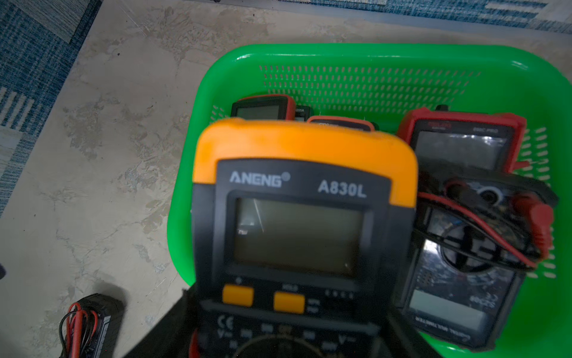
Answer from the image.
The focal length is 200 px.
Q1. Which is nearest the camera out of point (51, 157) and point (518, 128)?
A1. Point (518, 128)

Q2. camera to point (424, 200) distance pls
[centimeters]
A2. 13.9 cm

Q3. So how far away from us is point (81, 30) in this picture, in centimeters?
A3. 47.8 cm

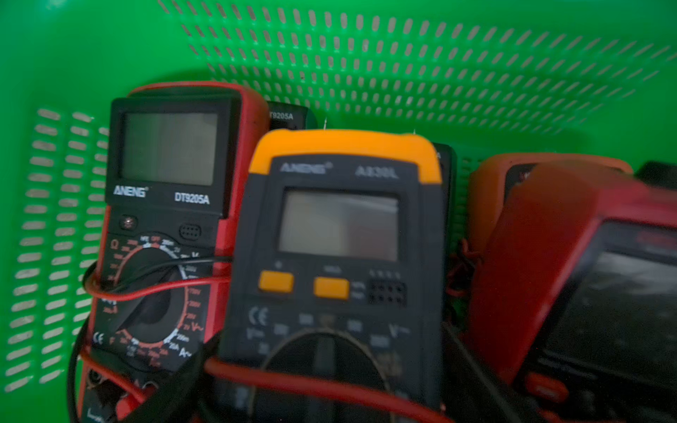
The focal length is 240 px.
Q4. Which is nearest the camera out of point (327, 185) and point (503, 156)?
A4. Point (327, 185)

Q5. camera to point (290, 137) distance pls
[centimeters]
A5. 9.3 cm

Q6. So how far away from us is point (317, 219) in this picture, in centimeters?
A6. 8.2 cm

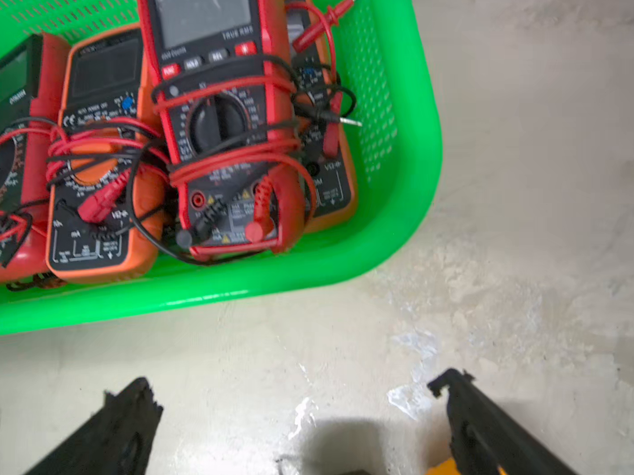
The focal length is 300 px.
Q7. Which is nearest the camera out of point (549, 470) and point (259, 101)?
A7. Point (549, 470)

Q8. camera to point (303, 78) distance pls
[centimeters]
A8. 22.6 cm

Q9. So how far away from us is point (22, 108) in this picture, in centimeters?
A9. 21.4 cm

